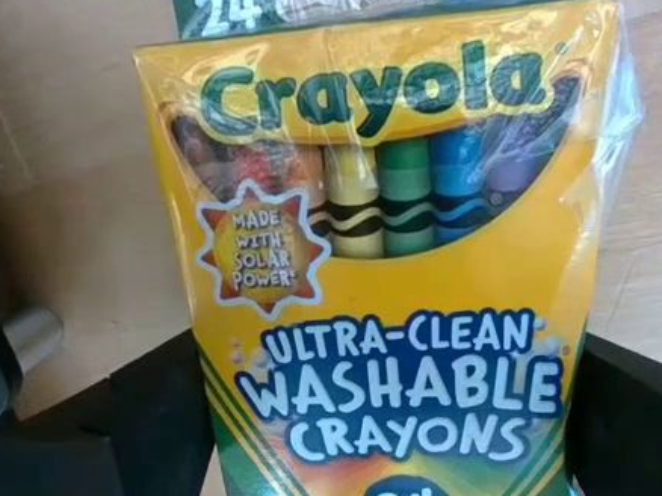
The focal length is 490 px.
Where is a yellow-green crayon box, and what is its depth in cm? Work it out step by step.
Position in the image: (392, 283)
Edges: (180, 252), (597, 252)
Apparent size = 597 - 180 = 417 px
Actual size ≈ 6.5 cm
Distance = focal length × actual size / apparent size = 490 × 6.5 / 417 = 7.6 cm
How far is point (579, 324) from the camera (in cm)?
7.8
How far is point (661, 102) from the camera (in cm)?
9.7
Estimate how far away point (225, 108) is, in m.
0.071
